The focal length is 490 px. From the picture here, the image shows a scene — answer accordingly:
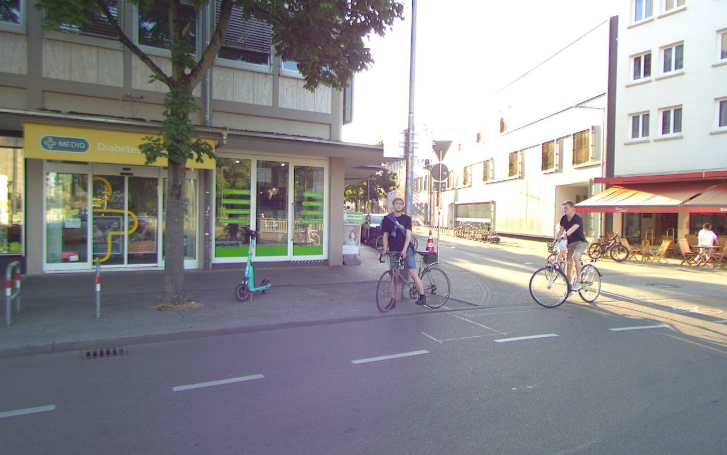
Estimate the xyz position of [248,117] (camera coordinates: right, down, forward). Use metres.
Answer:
(-3.04, -2.80, 13.07)

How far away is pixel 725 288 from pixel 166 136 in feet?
39.2

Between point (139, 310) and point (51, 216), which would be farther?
point (51, 216)

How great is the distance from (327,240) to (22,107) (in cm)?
777

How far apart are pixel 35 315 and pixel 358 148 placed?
25.4ft

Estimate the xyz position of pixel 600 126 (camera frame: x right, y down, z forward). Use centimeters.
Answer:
(1280, -526, 2653)

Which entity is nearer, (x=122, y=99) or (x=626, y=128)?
(x=122, y=99)

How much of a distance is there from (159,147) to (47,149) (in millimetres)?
3689

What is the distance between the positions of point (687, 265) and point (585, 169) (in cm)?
1182

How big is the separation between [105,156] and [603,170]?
24.2 metres

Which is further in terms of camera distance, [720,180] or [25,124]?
[720,180]

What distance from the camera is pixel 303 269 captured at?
12.9 meters

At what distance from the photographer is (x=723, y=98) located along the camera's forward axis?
21.0 metres

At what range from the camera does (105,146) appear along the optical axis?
1001cm

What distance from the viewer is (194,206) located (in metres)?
12.6

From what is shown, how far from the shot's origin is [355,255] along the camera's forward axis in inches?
669

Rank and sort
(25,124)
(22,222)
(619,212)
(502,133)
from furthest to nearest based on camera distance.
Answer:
(502,133) > (619,212) > (22,222) > (25,124)

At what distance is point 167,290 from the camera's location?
8085 mm

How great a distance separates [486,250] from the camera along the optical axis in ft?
80.9

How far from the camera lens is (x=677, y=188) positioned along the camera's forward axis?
69.5ft

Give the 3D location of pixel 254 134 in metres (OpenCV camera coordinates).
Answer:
(-2.47, -2.02, 11.20)

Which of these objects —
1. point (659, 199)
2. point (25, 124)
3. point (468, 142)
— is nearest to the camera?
point (25, 124)

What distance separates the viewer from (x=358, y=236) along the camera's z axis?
15.0 m
